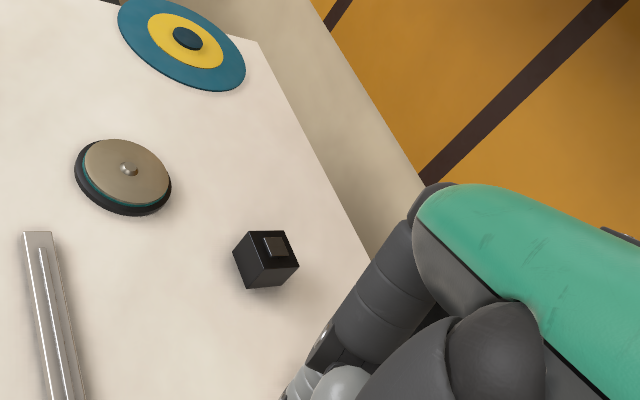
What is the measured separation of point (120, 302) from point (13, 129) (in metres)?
0.262

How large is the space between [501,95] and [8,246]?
0.896 m

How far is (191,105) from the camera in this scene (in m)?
0.903

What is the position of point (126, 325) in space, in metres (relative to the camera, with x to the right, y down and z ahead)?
(-0.209, 0.136, 0.597)

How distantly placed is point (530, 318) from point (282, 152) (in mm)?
880

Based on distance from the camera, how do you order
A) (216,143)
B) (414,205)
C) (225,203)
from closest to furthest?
(414,205), (225,203), (216,143)

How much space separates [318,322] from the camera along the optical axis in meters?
0.756

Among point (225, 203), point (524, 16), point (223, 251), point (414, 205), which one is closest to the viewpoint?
point (414, 205)

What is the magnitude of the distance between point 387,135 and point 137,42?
68.8cm

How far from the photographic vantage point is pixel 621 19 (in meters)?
0.932

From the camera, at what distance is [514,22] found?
107.8 cm

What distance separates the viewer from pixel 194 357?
618 mm

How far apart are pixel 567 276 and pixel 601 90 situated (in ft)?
3.251

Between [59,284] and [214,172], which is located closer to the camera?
[59,284]

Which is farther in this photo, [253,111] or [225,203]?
[253,111]

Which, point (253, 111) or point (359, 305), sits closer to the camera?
point (359, 305)

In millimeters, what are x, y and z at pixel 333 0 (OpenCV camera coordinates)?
(36, -531, 1468)

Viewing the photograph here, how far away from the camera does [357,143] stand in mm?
1484

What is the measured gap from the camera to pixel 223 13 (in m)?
2.007

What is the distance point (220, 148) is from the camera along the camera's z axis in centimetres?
87.5

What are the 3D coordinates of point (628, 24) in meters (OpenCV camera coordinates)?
(0.516, -0.294, 0.924)

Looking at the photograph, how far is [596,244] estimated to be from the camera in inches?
3.80

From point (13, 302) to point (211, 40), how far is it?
2.134ft
